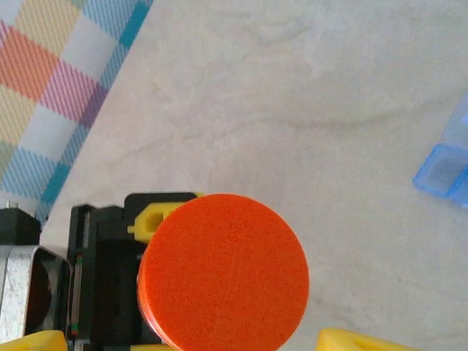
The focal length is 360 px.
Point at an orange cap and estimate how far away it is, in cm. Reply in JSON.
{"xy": [224, 276], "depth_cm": 10.1}
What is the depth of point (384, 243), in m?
0.309
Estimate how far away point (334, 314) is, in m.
0.319
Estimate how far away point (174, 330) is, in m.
0.097
